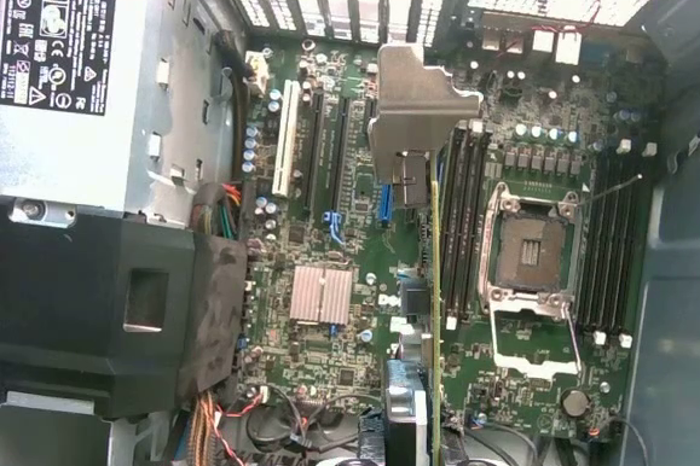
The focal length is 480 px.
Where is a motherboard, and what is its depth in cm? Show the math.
Position in the image: (541, 254)
Edges: (254, 209), (642, 244)
Size in pixels = √((642 − 254)² + (244 − 209)²) = 390 px
Real size ≈ 30.4 cm
Distance from the camera = focal length × real size / size in pixels = 480 × 30.4 / 390 = 37.4 cm
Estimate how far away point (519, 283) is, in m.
0.371
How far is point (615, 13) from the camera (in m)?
0.320
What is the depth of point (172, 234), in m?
0.243
